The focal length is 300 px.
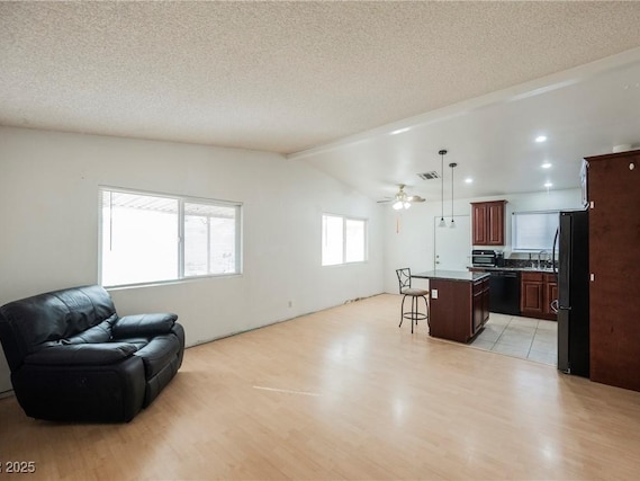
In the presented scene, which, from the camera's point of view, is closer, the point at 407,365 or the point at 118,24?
the point at 118,24

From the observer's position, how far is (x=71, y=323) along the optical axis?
2.72m

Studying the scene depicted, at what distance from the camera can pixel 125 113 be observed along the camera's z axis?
2.89 m

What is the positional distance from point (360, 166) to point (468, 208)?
10.3ft

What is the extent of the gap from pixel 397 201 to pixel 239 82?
3.24m

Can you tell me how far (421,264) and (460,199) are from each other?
6.06 ft

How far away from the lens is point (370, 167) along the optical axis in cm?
535

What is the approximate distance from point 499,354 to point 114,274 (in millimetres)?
4766

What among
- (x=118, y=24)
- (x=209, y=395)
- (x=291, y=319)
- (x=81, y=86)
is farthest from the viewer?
(x=291, y=319)

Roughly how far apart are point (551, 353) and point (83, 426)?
16.1ft

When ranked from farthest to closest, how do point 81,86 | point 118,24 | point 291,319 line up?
point 291,319 > point 81,86 > point 118,24

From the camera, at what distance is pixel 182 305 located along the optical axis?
4.03 m

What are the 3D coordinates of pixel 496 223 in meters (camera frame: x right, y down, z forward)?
(3.72, -0.35, 6.08)

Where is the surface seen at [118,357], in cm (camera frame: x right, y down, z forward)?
(-153, 89, 233)

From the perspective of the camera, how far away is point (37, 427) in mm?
2367

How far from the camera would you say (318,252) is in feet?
19.7

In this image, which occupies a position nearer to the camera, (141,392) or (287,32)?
(287,32)

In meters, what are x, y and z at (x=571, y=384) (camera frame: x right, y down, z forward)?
(2.51, 1.44, 2.85)

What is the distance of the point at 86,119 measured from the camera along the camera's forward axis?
2935 millimetres

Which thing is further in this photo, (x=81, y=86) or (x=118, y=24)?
(x=81, y=86)

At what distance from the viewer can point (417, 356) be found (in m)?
3.61

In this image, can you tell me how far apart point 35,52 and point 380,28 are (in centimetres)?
216

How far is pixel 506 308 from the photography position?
554cm
